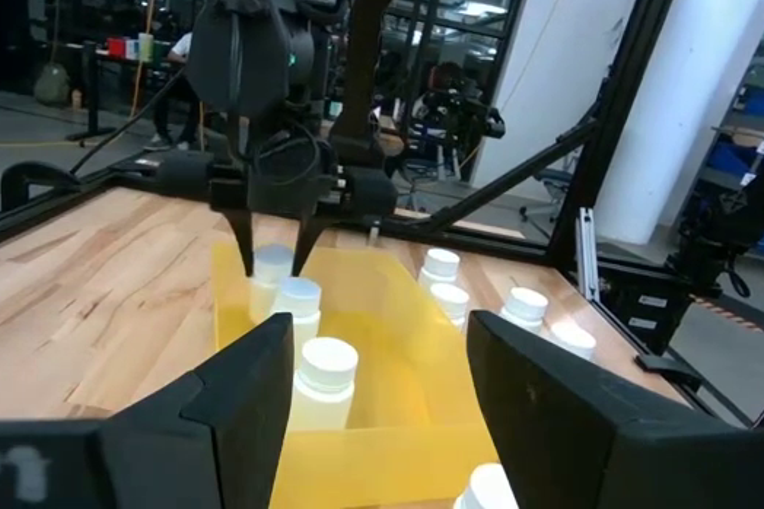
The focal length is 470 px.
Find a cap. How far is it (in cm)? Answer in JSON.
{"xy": [328, 355], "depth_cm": 29.3}
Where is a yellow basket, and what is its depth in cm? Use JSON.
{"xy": [408, 449], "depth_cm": 26.2}
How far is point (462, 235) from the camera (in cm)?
78.4
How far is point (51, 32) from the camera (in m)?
3.779
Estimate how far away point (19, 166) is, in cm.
61.8
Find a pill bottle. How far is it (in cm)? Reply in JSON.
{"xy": [273, 261], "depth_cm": 42.6}
